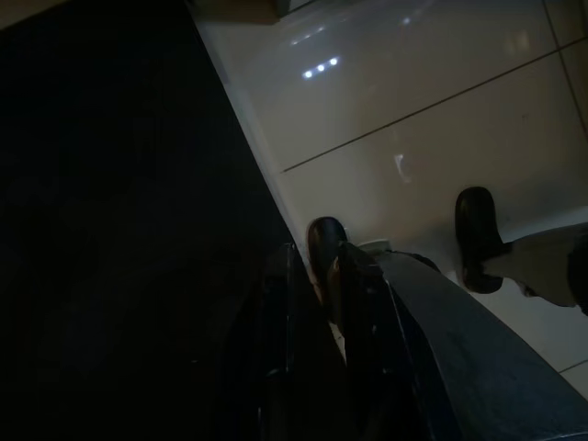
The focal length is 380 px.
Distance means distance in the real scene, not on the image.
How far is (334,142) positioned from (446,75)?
22.3 cm

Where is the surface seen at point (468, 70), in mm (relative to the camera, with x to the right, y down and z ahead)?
(293, -256, 639)

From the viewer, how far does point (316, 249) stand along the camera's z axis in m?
0.636

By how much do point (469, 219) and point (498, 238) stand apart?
0.195 ft

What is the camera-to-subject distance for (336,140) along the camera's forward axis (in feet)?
2.102

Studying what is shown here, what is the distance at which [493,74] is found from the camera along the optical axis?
642mm

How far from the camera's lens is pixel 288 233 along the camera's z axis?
0.596 meters

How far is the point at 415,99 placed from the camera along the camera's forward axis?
63.8 cm

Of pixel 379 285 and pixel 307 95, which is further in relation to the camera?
pixel 307 95

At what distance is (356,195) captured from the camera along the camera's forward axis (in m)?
0.654

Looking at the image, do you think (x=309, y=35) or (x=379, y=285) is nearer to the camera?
(x=379, y=285)

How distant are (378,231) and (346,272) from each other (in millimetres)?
581

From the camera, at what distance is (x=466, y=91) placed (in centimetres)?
64.3

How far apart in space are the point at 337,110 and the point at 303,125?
0.206ft

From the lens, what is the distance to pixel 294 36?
616mm

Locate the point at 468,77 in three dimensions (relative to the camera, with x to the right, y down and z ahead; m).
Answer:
(0.293, -0.244, 0.640)

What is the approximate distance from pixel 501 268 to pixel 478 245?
84 mm

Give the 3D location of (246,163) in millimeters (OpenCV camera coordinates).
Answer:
(-78, -86, 578)

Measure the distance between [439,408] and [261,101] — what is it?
24.29 inches

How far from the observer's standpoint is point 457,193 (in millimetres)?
661
